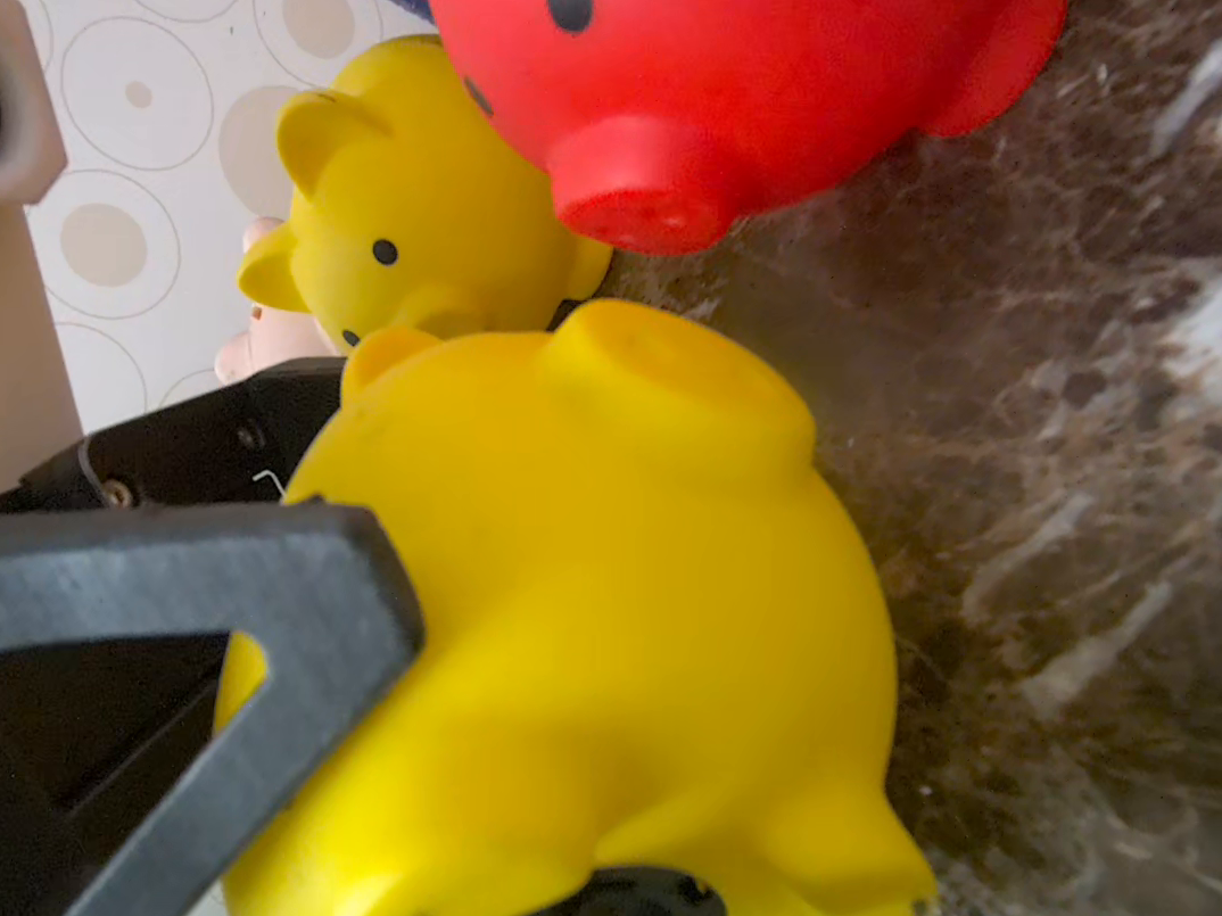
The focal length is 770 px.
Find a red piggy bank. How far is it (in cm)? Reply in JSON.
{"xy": [716, 7], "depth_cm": 10.3}
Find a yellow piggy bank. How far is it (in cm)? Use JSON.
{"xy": [640, 712], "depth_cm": 8.5}
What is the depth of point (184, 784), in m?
0.079
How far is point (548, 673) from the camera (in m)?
0.083
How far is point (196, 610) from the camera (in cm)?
7.4
